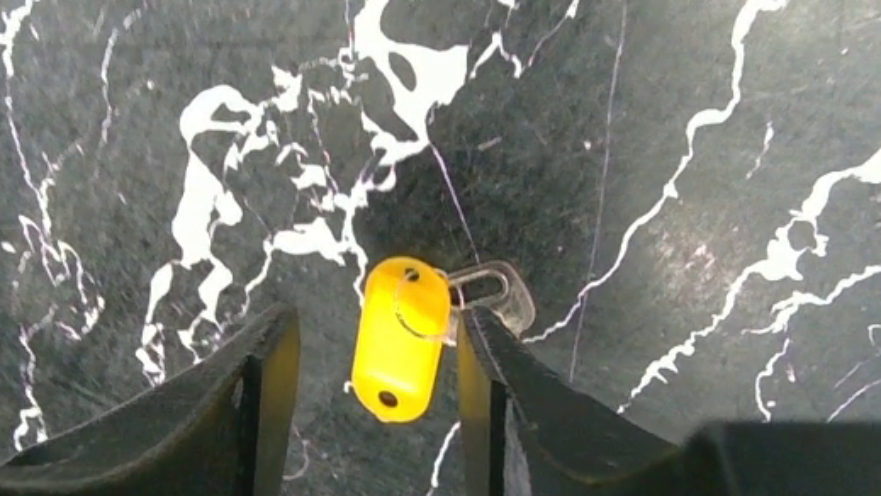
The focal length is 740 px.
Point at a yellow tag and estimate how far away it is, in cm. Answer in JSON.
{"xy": [408, 289], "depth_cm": 17.7}
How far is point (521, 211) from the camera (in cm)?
17.1
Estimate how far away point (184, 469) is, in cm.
7.7
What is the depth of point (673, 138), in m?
0.16
